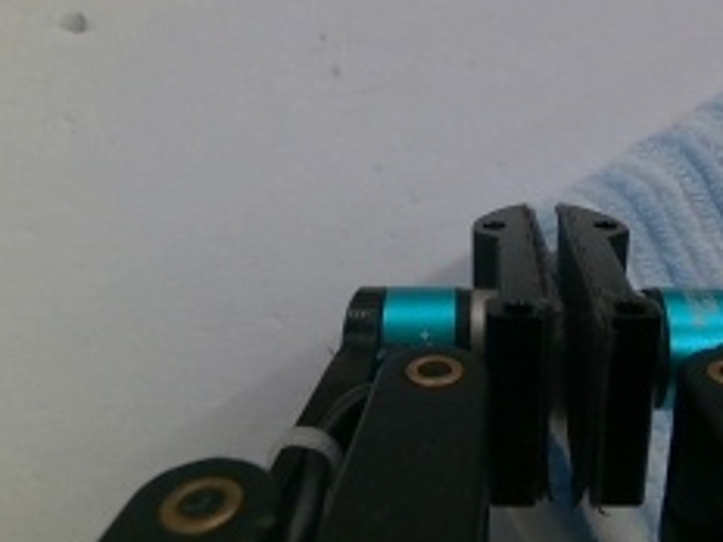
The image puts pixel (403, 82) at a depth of 155 mm.
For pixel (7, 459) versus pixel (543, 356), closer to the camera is pixel (543, 356).
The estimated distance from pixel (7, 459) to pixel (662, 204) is 118 mm.
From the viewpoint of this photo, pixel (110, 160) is 141 mm away.
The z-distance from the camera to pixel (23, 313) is 123 mm.
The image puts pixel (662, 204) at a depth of 125 mm.
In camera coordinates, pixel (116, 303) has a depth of 124 mm.
